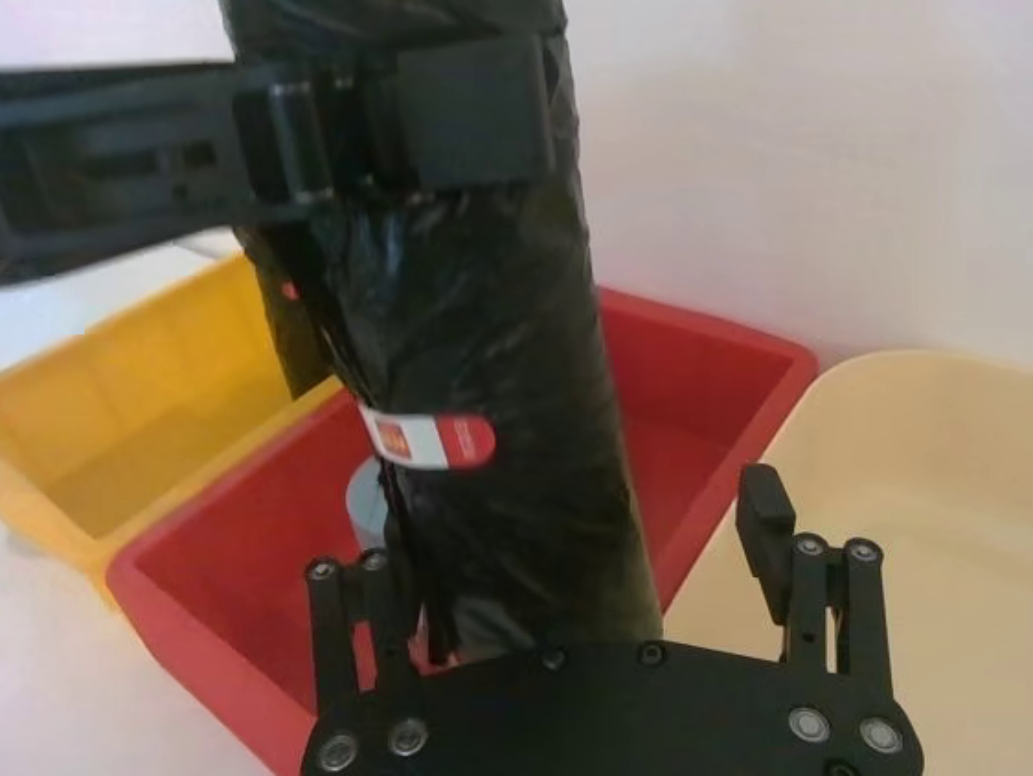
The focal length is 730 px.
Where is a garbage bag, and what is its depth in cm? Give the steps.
Pixel: (451, 298)
Edge pixels: (296, 288), (587, 234)
Size in pixels = sqrt((587 - 296)**2 + (288 - 234)**2) = 296 px
Real size ~ 4.7 cm
Distance = focal length * real size / size in pixels = 730 * 4.7 / 296 = 11.6 cm
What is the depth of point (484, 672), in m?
0.097
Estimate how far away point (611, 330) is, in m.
0.375
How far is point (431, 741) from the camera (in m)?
0.087
